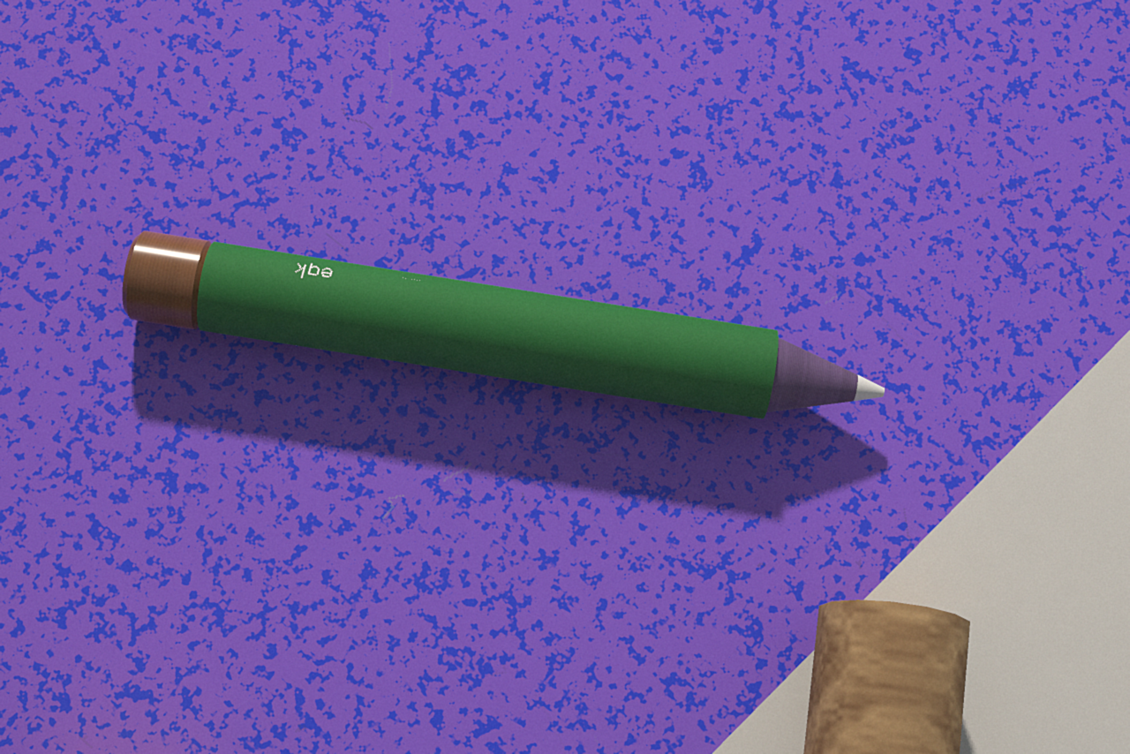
distance from the spot at (303, 338) to the marker at (477, 328) - 3.0 cm
the marker at (477, 328) distance from lens - 32.6 cm
depth of the spot at (303, 338) - 33.0 cm
the spot at (365, 281) distance to camera - 32.8 cm
